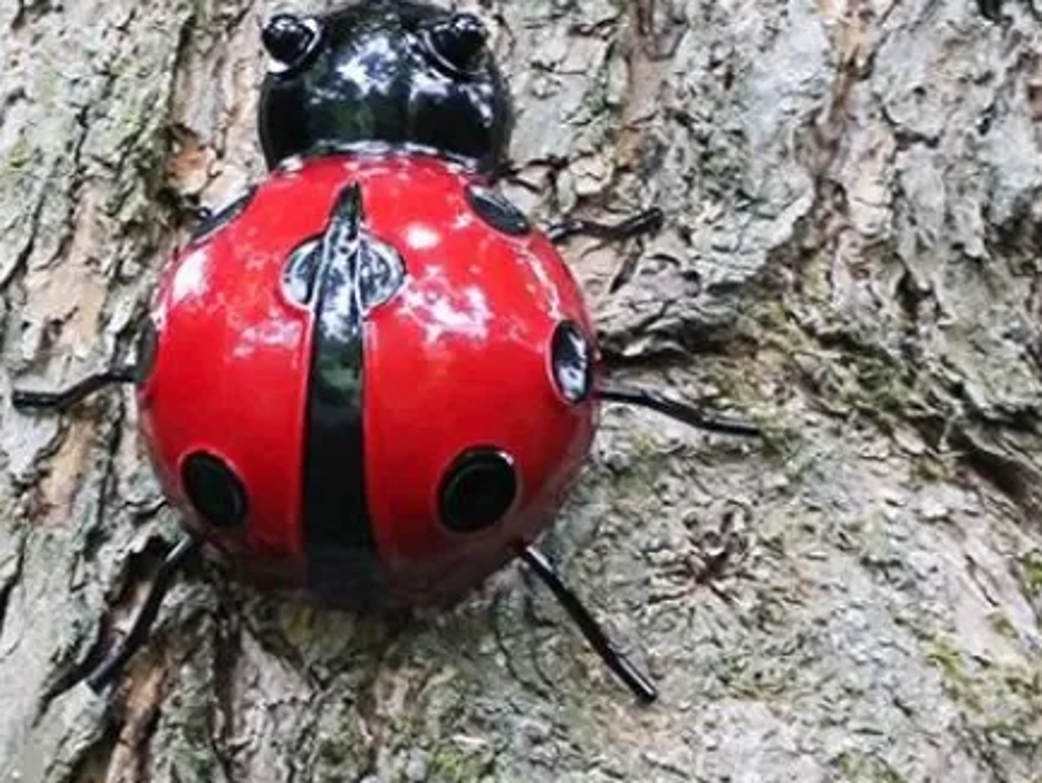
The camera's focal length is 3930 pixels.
Is the point at (274, 238) out past 30 inches from the camera? Reply YES or NO.

YES

Compute the depth of the metal ladybug figurine located at (375, 306) in camera coordinates. Answer in a sentence.

The distance between the lens and the metal ladybug figurine located at (375, 306) is 38.2 inches.

How far into the scene is the ladybug leg located at (587, 623), counting from the camera? Answer in a sentence.

The ladybug leg located at (587, 623) has a depth from the camera of 38.6 inches.

In this picture, how far from the camera is the point at (918, 8)? Answer in a sentence.

From the lens, the point at (918, 8) is about 40.6 inches away.

I want to know how far the point at (563, 440) is from the camera. Answer in a sentence.

Looking through the camera, the point at (563, 440) is about 38.0 inches away.

what depth is the point at (135, 654) at
Answer in a sentence.

Along the camera's viewing axis, the point at (135, 654) is 39.7 inches out.

Checking: how far is the metal ladybug figurine located at (375, 306) from the ladybug leg located at (587, 623)? Answer in a sentence.

The 3D distance between the metal ladybug figurine located at (375, 306) and the ladybug leg located at (587, 623) comes to 3.7 inches.

